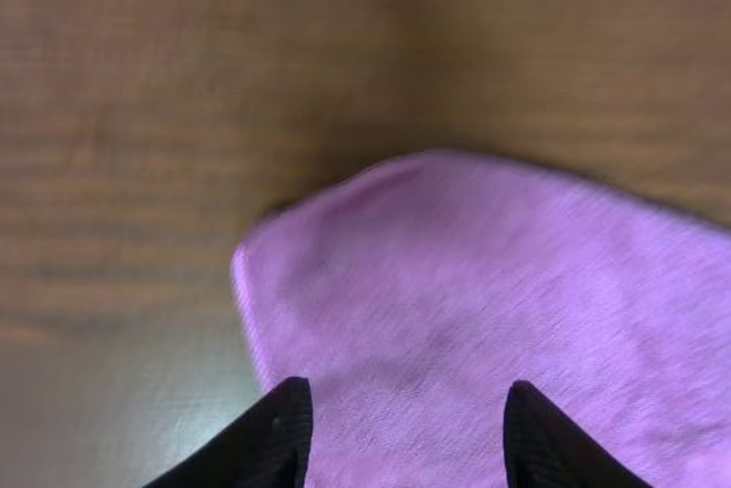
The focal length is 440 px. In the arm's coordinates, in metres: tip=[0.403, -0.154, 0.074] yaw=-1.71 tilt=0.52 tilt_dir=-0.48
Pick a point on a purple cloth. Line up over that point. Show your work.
Purple cloth: pixel (470, 273)
Where the gripper would land: (366, 336)
Error right in the picture ≈ 0.042 m
Error up in the picture ≈ 0.024 m
Picture right, in the arm's axes = (cos(yaw), sin(yaw)) = (cos(-1.71), sin(-1.71)) = (-0.139, -0.990)
Picture up, in the arm's axes = (-sin(yaw), cos(yaw)) = (0.990, -0.139)
Move = error right * picture right + error up * picture up = 0.042 * (-0.139, -0.990) + 0.024 * (0.990, -0.139) = (0.018, -0.045) m
Target = tip + move = (0.403, -0.154) + (0.018, -0.045) = (0.421, -0.199) m
Distance to move = sqrt(0.018^2 + (-0.045)^2) = 0.048 m
Already lined up (within 0.02 m)? 0.048 >= 0.02, so no
